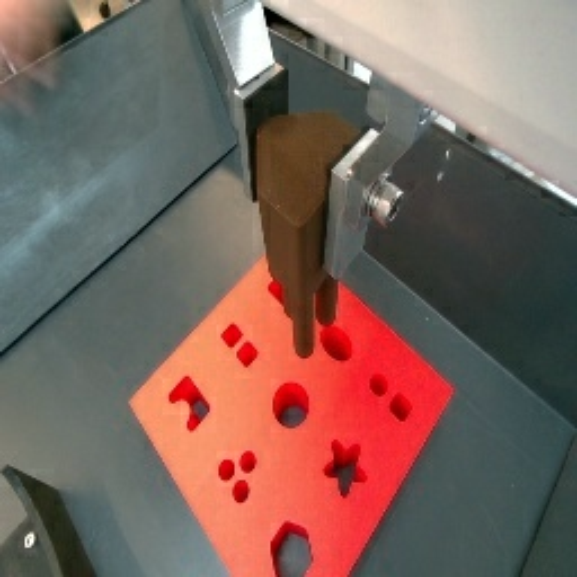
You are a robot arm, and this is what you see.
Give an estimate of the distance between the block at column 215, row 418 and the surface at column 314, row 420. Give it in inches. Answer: 3.7 inches
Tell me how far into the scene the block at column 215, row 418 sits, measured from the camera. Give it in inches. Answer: 13.3 inches
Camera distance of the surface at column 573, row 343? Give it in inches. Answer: 12.3 inches
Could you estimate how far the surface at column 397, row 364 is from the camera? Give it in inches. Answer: 13.8 inches
